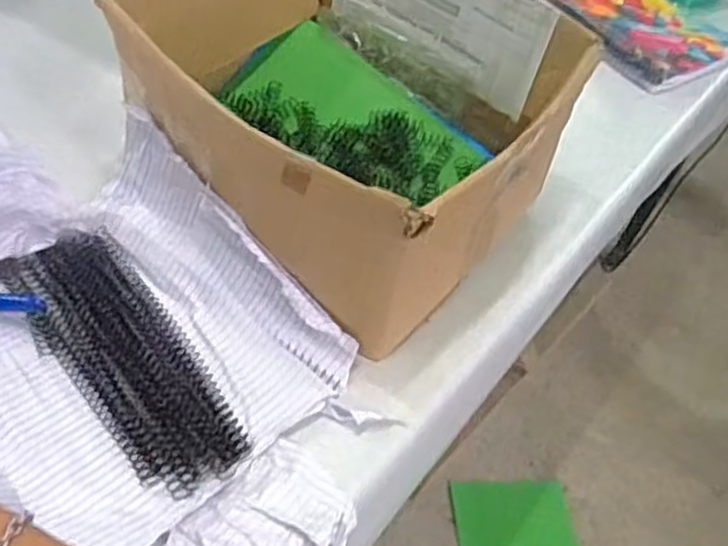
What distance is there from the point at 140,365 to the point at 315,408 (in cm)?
12.1

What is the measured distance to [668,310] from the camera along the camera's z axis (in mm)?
1665

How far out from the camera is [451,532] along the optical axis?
1285mm

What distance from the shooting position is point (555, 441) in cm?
142.4

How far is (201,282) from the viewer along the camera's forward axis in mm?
535

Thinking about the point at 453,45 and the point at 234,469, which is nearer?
the point at 234,469

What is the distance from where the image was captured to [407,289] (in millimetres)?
476

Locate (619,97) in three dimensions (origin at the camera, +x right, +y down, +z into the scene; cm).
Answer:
(25.9, -18.0, 75.5)

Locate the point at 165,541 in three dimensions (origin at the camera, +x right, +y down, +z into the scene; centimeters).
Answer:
(-11.4, 15.4, 42.4)

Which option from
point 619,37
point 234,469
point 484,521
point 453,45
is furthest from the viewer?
point 484,521

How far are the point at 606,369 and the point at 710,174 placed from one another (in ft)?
2.451

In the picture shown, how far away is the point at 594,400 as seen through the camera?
58.89 inches

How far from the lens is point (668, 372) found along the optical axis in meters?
1.559

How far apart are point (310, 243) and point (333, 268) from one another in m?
0.022

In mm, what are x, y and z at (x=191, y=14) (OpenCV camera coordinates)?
(-141, -212, 590)

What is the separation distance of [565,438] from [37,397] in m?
1.153

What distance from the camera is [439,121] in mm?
648

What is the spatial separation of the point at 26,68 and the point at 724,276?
5.117ft

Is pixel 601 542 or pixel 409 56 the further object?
pixel 601 542

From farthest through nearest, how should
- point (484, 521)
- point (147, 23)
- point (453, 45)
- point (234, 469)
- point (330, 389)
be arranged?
point (484, 521) → point (453, 45) → point (147, 23) → point (330, 389) → point (234, 469)

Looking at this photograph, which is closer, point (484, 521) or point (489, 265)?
point (489, 265)

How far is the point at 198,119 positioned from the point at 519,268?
0.283 meters

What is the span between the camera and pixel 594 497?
1366 millimetres
